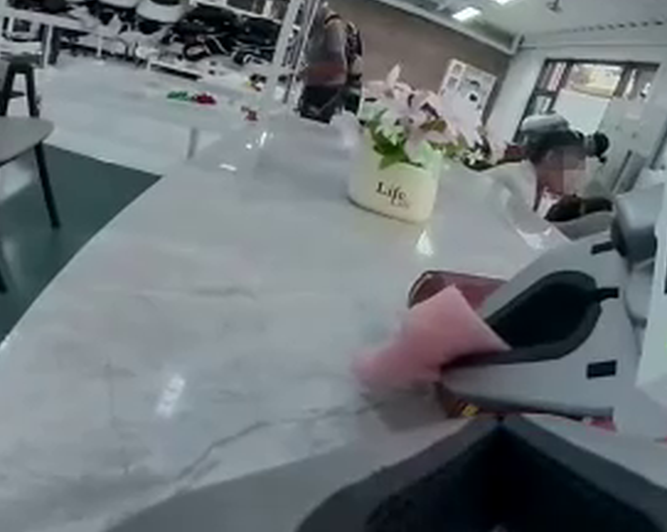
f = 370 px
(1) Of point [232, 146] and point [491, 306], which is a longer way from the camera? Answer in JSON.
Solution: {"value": "point [232, 146]"}
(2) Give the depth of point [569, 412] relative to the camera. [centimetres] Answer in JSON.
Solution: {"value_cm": 11.5}
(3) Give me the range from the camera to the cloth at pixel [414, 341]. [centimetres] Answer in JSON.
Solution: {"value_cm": 17.6}
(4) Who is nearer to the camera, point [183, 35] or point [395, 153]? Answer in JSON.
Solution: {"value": "point [395, 153]"}
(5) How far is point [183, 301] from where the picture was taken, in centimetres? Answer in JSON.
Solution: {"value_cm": 28.1}
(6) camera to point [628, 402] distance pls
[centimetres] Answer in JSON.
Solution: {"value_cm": 9.4}
